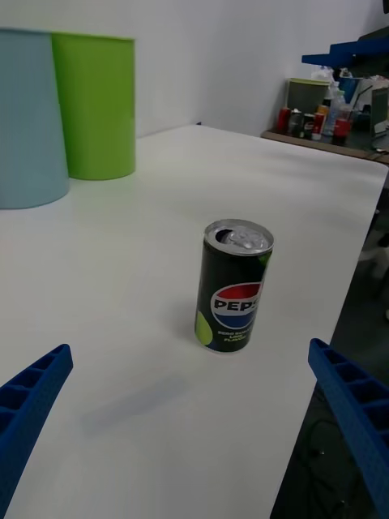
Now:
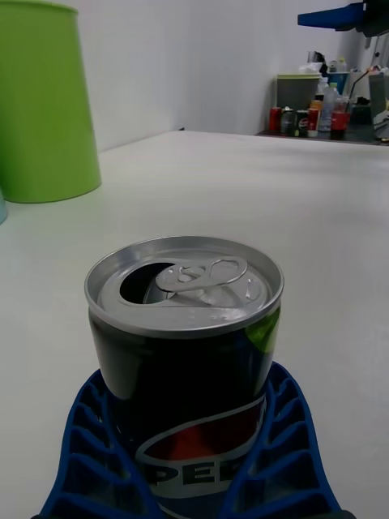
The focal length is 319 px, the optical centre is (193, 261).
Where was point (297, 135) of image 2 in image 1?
[301, 137]
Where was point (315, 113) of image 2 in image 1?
[321, 117]
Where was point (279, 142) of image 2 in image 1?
[280, 146]
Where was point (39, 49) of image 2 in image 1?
[108, 69]
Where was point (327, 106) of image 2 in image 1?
[333, 112]
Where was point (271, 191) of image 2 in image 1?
[266, 190]
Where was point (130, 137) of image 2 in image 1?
[155, 128]
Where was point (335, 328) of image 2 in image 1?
[286, 278]
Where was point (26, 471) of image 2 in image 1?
[121, 319]
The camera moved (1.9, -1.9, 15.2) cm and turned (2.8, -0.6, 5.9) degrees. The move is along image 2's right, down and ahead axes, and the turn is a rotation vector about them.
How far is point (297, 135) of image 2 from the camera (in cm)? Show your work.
In image 1: (301, 137)
Lens distortion: small
With the camera's turn undone = (301, 137) rotated by (-2.8, 0.6, -5.9) degrees = (290, 144)
Parallax in y = 144 - 135 = 9 px, too small to triangulate
Estimated depth ≈ 147.1 cm
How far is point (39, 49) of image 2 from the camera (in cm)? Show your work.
In image 1: (108, 69)
Lens distortion: small
With the camera's turn undone = (108, 69) rotated by (-2.8, 0.6, -5.9) degrees = (96, 99)
Parallax in x = 96 - 39 = 57 px
Pixels from centre = 96 - 193 = -97 px
Depth = (focal length × move right - pixels from centre × move ahead) / parallax = (319 × 1.9 - (-97) × 15.2) / 57 = (606.1 - (-1474.4)) / 57 = 2080.5 / 57 = 36.5 cm
